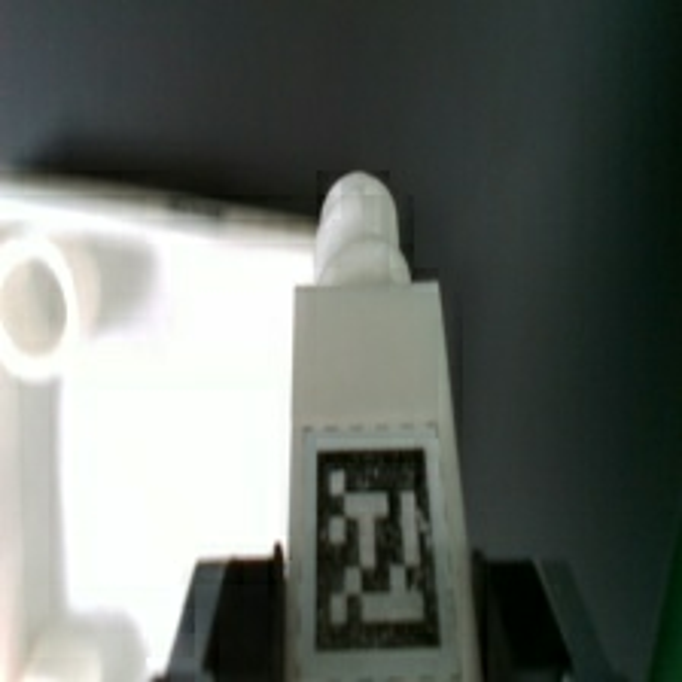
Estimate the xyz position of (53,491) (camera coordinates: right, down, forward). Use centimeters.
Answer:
(-13.4, 4.0, 22.2)

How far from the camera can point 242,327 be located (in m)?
0.218

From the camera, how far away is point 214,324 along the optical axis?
0.712ft

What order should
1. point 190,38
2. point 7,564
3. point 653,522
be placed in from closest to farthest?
point 190,38 < point 7,564 < point 653,522

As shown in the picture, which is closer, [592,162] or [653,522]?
[592,162]

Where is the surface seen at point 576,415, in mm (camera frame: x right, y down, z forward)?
(118, 23, 246)

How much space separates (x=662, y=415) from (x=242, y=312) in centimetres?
21.7

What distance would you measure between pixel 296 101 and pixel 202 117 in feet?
0.132

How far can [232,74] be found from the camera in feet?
0.661

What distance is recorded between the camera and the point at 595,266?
0.232 metres

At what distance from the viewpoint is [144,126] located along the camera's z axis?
20.4 cm

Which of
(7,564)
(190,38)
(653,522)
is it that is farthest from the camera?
(653,522)

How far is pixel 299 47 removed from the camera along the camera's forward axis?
201mm

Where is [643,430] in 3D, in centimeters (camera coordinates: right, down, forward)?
(15.6, 2.8, 25.2)

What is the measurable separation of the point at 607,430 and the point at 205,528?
205 millimetres

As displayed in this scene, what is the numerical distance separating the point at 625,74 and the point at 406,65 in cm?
10.1

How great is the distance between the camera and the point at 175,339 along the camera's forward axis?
0.216 metres

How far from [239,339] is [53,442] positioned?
0.087 metres

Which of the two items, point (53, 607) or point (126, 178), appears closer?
point (126, 178)

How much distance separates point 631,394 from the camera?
0.248 m

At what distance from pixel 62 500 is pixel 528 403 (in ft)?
0.737

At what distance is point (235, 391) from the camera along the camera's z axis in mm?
223
